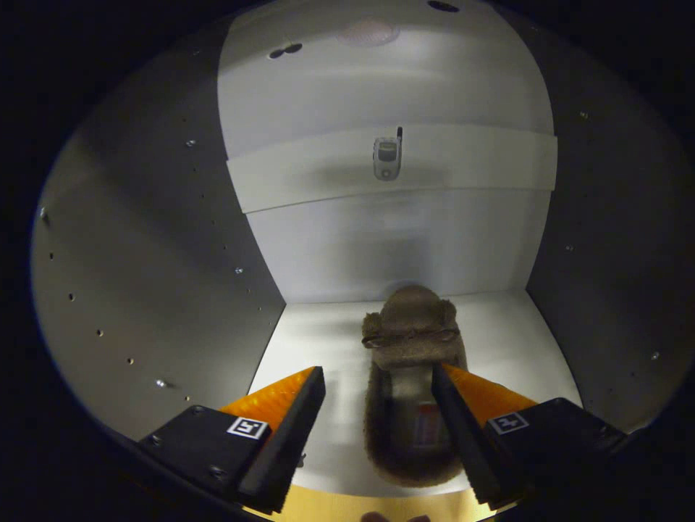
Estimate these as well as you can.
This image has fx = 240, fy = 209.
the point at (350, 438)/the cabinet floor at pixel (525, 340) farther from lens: the cabinet floor at pixel (525, 340)
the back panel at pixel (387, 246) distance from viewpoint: 248 mm
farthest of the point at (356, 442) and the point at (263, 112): the point at (263, 112)
